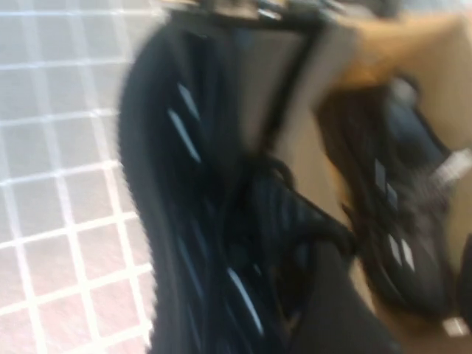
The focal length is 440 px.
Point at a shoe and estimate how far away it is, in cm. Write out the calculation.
Position in the image: (400, 173)
Endpoints: (377, 86), (450, 310)
Apparent span = √((450 − 377)² + (310 − 86)²) = 236 px
Actual span ≈ 23.8 cm
Depth = focal length × actual span ÷ apparent span = 440 × 23.8 ÷ 236 = 44.4 cm
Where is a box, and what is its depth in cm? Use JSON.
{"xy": [430, 47], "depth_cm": 43.4}
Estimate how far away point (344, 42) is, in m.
0.160
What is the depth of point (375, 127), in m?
0.413
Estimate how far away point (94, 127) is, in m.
0.388
